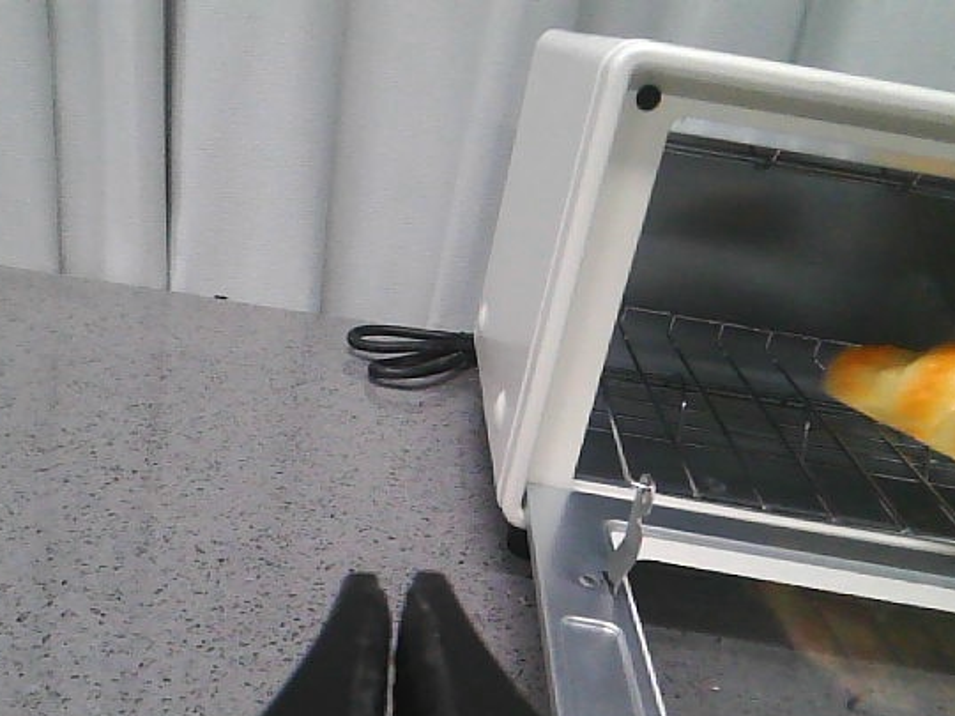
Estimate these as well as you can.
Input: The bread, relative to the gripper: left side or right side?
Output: right
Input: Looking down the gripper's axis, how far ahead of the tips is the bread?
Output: 21.8cm
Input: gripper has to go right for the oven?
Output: yes
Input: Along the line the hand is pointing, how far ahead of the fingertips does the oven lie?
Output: 39.3cm
